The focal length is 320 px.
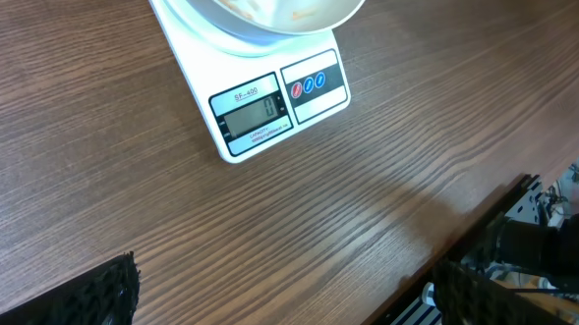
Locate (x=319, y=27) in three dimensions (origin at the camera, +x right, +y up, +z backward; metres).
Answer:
(0.022, 0.096, -0.226)

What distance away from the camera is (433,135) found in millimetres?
418

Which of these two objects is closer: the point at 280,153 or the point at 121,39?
the point at 121,39

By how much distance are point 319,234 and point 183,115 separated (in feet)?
0.597

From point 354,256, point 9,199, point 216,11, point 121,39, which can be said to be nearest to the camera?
point 216,11

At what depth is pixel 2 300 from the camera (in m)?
0.218

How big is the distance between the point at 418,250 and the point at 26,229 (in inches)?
15.94

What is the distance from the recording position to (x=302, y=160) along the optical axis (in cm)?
32.6

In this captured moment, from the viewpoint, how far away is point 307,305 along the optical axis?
13.17 inches

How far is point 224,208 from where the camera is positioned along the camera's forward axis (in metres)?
0.290

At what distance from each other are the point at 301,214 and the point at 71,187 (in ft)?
0.653

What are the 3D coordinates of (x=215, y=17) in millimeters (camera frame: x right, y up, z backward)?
(-48, 95, -208)

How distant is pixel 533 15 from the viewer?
1.744ft

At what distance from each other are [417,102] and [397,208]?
0.449 ft

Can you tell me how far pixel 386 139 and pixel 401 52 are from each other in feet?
0.362

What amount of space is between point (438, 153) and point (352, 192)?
0.507 ft

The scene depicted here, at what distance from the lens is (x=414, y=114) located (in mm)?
401

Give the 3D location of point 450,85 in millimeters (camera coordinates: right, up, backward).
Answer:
(221, 105, -433)

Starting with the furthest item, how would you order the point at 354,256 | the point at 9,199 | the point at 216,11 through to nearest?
the point at 354,256 → the point at 9,199 → the point at 216,11

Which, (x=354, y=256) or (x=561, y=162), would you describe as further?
(x=561, y=162)

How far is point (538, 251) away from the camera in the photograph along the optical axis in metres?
0.394

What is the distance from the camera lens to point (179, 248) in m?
0.272
